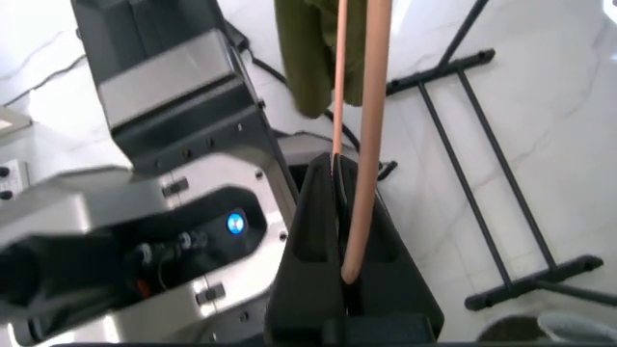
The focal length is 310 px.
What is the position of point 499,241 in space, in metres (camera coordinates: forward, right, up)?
(0.945, 0.594, -0.208)

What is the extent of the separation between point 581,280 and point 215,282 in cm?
111.1

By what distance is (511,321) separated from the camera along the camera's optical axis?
2.826 feet

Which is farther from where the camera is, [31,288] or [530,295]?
[530,295]

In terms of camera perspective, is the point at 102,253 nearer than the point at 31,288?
No

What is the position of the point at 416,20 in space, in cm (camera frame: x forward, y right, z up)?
(109.6, 39.3, 54.3)

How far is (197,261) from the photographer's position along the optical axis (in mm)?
300

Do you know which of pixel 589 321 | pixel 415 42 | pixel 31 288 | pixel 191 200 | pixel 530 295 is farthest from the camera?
pixel 415 42

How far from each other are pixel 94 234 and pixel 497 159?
3.574 feet

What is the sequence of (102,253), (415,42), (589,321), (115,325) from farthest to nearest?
(415,42) → (589,321) → (115,325) → (102,253)

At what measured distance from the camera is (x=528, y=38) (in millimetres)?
1054

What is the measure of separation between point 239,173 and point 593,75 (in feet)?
4.196

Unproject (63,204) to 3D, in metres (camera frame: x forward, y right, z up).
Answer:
(0.263, -0.208, -0.027)

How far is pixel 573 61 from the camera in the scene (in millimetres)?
1024

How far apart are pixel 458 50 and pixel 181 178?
3.579 ft

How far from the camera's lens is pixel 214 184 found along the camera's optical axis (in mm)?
296

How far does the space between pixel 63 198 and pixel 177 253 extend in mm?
108

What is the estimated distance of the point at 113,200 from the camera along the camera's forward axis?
0.275 m

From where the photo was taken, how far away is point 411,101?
1.045m

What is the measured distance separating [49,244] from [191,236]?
113 mm

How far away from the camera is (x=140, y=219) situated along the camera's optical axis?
0.286 m

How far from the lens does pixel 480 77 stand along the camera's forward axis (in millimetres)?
1045

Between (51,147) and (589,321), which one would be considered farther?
(51,147)
